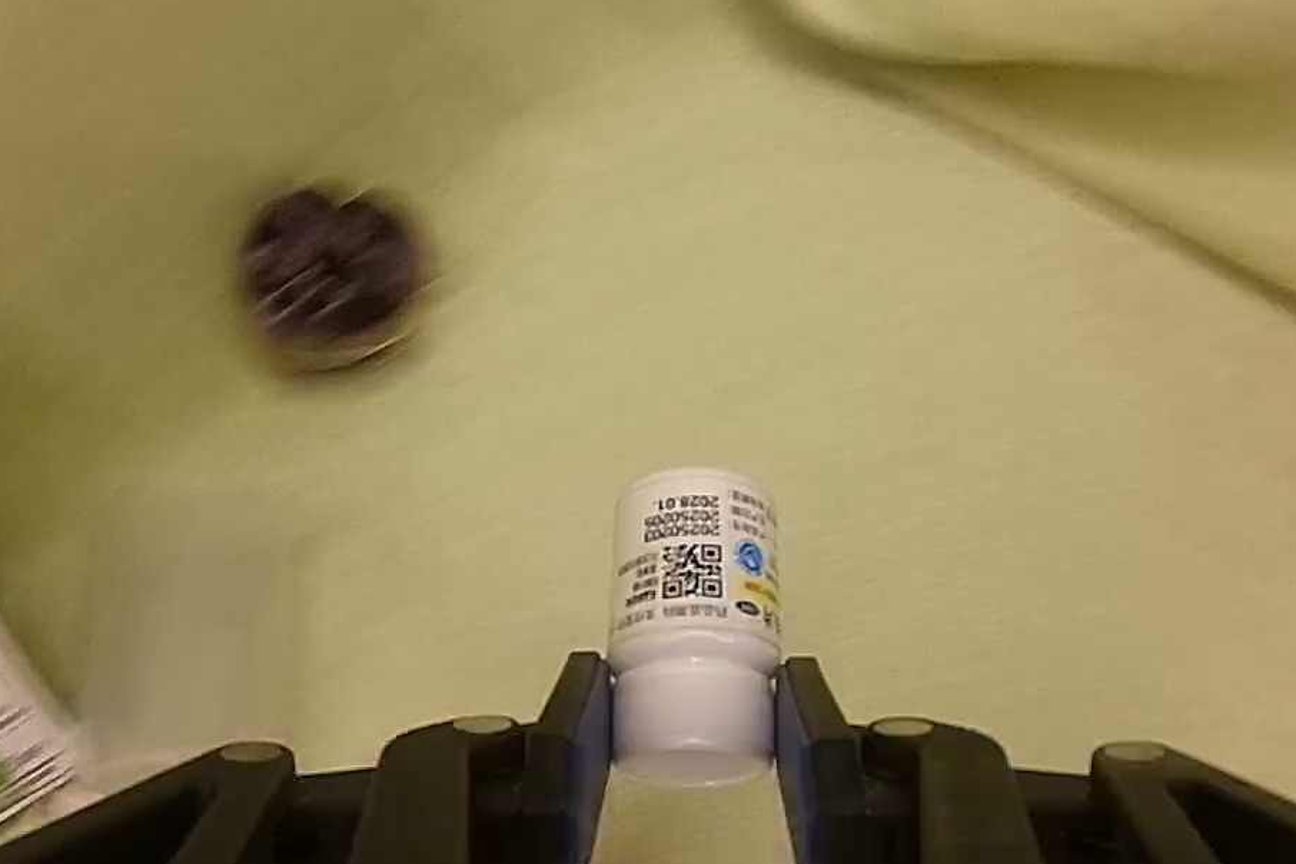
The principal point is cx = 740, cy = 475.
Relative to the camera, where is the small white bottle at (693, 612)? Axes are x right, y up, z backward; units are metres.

-0.002, -0.023, -0.123

